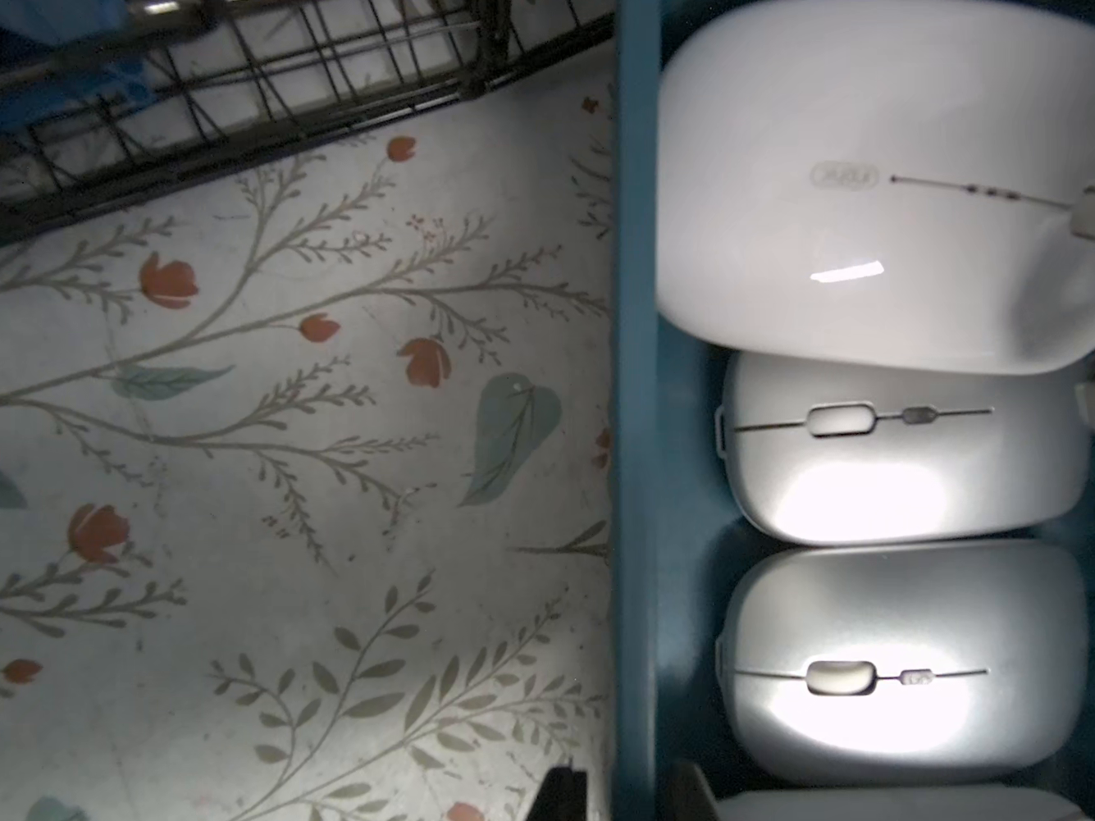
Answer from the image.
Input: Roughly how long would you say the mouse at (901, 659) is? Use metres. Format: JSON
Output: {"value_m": 0.095}
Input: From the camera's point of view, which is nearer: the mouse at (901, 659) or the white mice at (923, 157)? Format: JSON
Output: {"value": "white mice"}
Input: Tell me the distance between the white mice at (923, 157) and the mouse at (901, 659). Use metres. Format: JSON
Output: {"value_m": 0.098}
